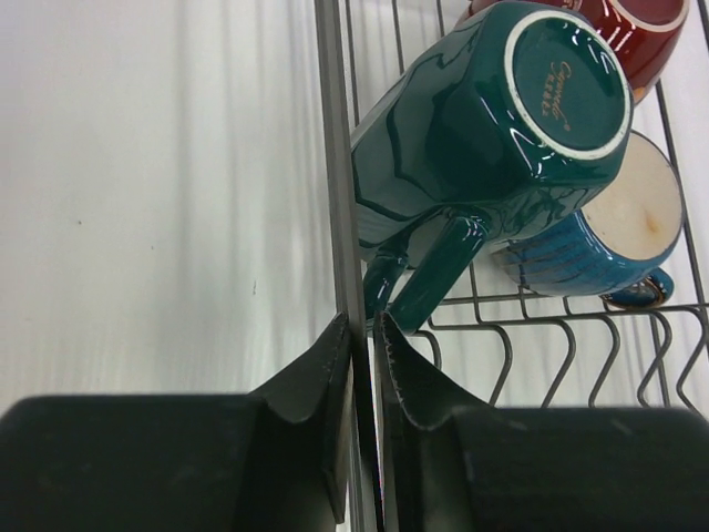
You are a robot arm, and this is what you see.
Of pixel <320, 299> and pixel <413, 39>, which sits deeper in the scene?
Pixel <413, 39>.

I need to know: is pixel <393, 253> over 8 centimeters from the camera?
Yes.

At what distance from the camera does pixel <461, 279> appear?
25.6 centimeters.

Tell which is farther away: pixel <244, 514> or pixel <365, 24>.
Pixel <365, 24>.

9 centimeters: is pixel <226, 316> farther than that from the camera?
Yes.

